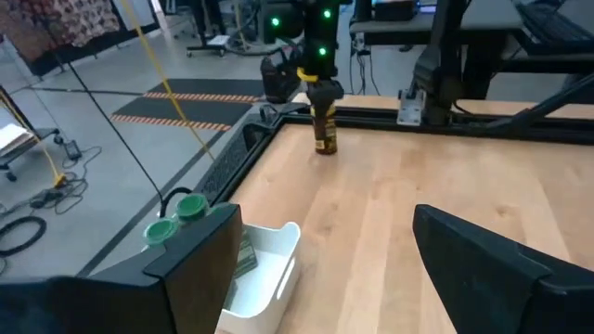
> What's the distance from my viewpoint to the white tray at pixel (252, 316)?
Roughly 0.309 m
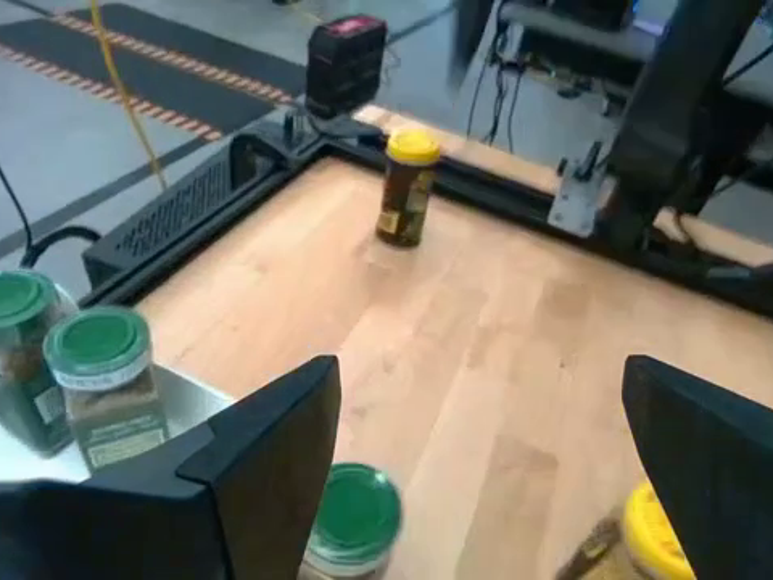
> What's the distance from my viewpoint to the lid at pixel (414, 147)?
Roughly 0.479 m
